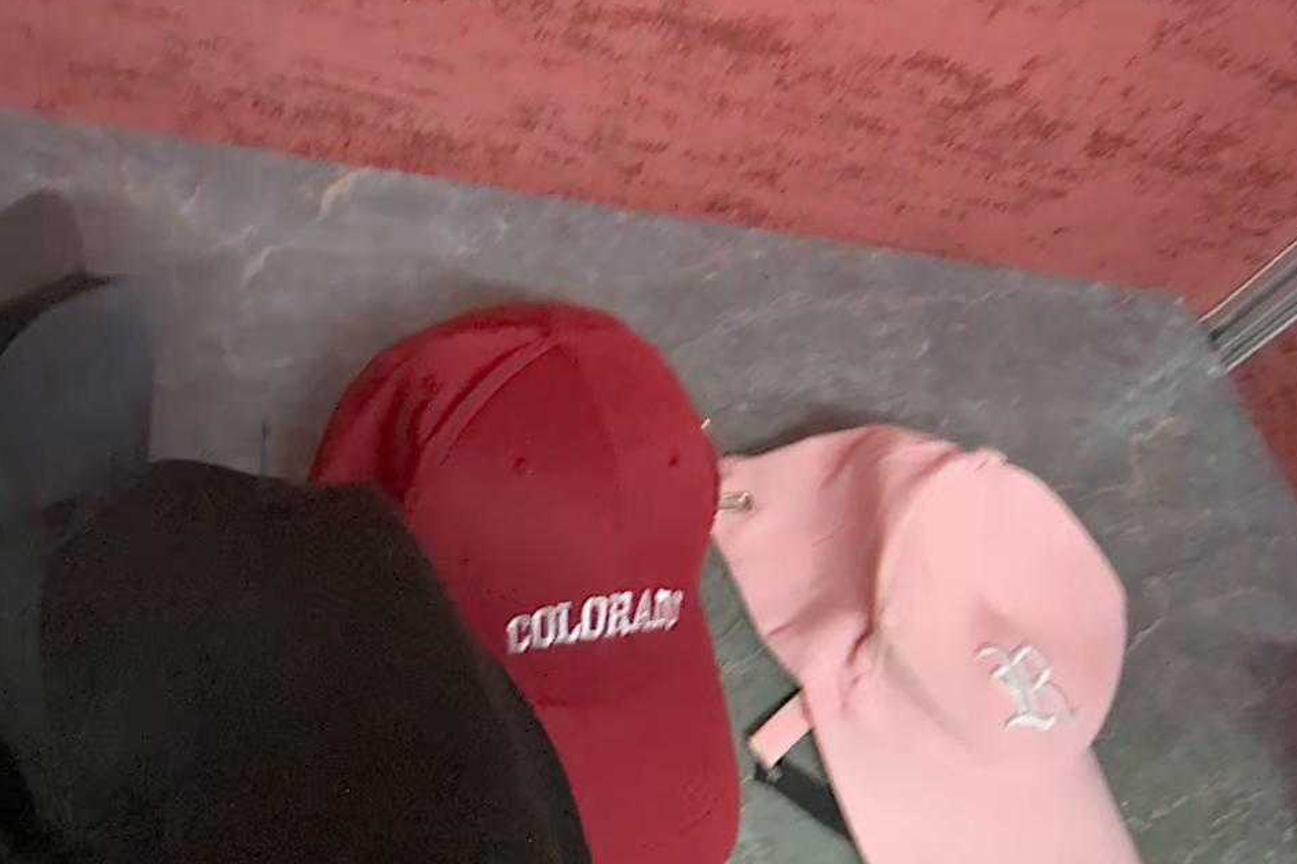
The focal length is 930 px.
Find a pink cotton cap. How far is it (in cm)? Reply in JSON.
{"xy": [931, 585], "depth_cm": 44.1}
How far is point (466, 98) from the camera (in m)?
0.546
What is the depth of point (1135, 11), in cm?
53.2
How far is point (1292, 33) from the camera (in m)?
0.556
